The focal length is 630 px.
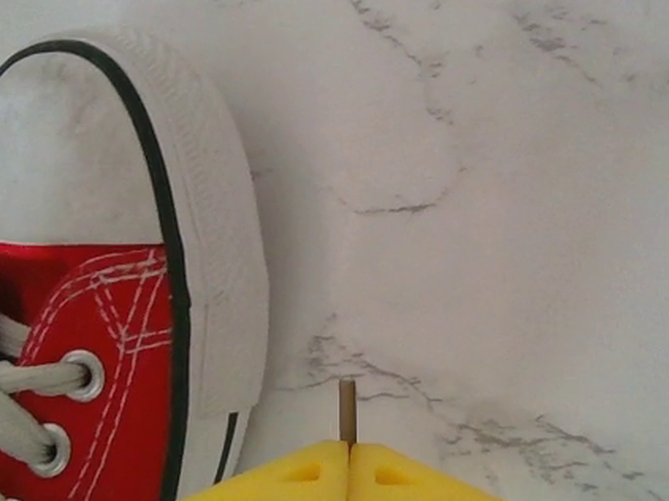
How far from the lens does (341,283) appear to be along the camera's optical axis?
145mm

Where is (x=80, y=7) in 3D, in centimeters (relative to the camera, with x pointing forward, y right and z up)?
(19.0, -7.8, 7.5)

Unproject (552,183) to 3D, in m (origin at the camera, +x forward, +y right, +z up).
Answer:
(0.130, 0.046, 0.014)

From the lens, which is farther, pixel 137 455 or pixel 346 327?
pixel 346 327

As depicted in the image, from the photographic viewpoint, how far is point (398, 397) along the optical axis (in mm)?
136

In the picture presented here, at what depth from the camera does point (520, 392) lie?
12.7cm

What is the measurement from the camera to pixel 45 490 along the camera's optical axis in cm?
11.8

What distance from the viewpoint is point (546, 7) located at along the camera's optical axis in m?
0.136

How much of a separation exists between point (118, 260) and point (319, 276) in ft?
0.157

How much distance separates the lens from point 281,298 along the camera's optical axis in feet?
0.492

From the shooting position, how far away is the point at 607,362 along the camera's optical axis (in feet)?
0.399

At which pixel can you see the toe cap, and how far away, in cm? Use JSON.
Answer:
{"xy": [75, 154], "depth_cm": 12.1}

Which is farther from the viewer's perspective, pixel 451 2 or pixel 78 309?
pixel 451 2

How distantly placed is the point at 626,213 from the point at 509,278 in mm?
27

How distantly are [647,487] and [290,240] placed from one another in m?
0.091

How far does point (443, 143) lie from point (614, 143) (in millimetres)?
36

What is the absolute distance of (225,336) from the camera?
0.416 feet
